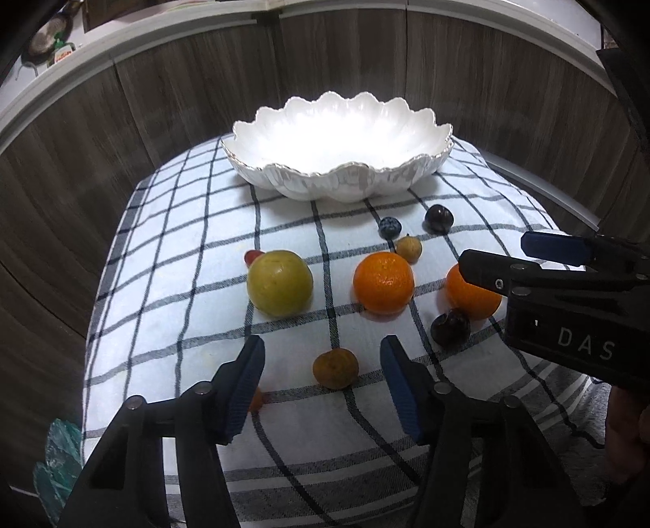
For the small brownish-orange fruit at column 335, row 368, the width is 28 millimeters.
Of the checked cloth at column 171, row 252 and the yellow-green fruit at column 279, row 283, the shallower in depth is the yellow-green fruit.
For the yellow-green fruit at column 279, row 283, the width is 46 millimeters.
